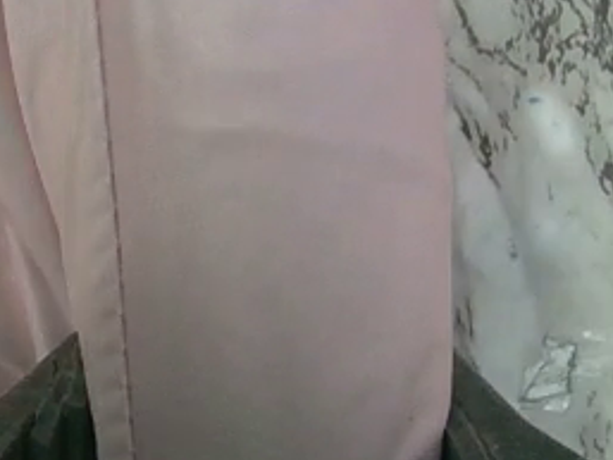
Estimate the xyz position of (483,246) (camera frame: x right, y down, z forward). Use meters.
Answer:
(0.027, 0.003, 0.158)

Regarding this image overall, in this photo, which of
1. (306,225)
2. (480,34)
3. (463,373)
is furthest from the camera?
(480,34)

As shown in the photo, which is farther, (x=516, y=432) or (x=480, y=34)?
(x=480, y=34)

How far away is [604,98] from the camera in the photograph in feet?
0.504

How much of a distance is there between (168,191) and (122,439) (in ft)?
0.082

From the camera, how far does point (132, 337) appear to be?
0.324ft

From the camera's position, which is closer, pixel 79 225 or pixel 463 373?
pixel 79 225

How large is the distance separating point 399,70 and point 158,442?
4.3 cm

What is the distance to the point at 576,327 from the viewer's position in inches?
6.27

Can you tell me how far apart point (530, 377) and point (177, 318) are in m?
0.080

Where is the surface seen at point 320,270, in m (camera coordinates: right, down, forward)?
(0.001, 0.004, 0.100)

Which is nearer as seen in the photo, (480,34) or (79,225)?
(79,225)

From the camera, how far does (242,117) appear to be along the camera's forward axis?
0.096m

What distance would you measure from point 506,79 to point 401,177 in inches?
2.23

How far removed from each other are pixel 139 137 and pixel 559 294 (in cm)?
8.5

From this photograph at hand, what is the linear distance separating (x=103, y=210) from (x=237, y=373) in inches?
0.78

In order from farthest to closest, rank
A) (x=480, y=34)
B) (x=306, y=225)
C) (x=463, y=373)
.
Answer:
(x=480, y=34) > (x=463, y=373) > (x=306, y=225)

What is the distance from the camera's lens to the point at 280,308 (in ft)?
0.325

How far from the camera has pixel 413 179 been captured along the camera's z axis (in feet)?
0.345

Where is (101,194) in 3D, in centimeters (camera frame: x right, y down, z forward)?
(-1.9, -0.3, 9.7)

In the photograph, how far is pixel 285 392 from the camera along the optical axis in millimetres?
100

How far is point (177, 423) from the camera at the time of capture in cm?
10.0

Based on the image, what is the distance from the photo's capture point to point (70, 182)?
10.1 centimetres
